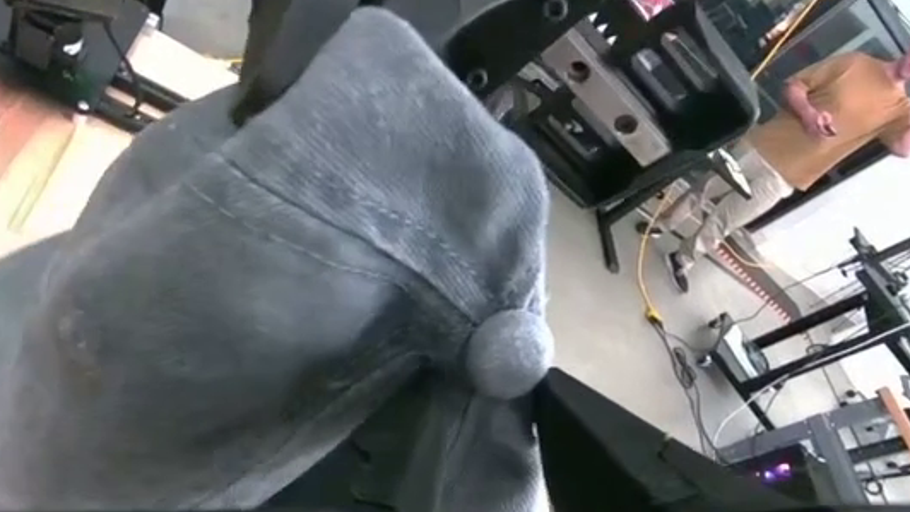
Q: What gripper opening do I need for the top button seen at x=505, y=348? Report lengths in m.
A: Approximately 0.014 metres.
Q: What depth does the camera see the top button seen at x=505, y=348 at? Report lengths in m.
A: About 0.087 metres.
